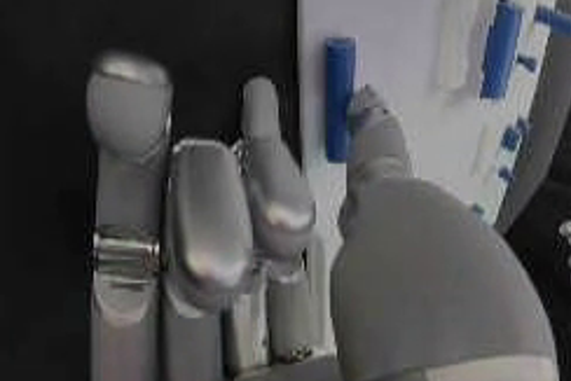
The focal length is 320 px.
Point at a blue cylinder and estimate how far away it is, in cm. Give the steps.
Position in the image: (501, 47)
Endpoints: (490, 99), (509, 3)
Span in pixels = sqrt((509 - 490)^2 + (99 - 3)^2) = 98 px
True span ≈ 5.9 cm
Distance = focal length * true span / span in pixels = 320 * 5.9 / 98 = 19.3 cm
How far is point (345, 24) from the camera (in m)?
0.148
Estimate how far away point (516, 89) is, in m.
0.319
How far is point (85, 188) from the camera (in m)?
0.108
